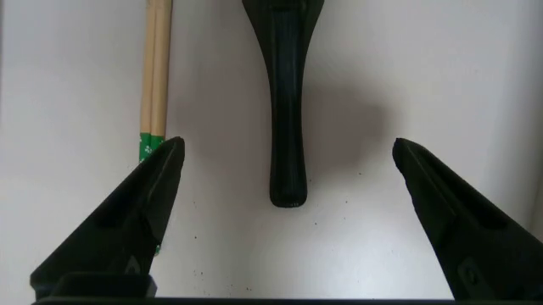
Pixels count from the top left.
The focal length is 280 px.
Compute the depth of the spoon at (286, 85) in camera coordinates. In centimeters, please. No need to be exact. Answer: 16 cm
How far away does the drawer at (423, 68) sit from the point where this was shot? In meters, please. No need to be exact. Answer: 0.16 m
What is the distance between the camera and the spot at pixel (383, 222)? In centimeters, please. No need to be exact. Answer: 18 cm
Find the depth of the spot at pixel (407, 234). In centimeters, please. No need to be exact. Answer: 18 cm
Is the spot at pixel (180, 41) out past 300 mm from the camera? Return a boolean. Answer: false
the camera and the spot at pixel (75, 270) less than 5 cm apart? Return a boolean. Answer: false
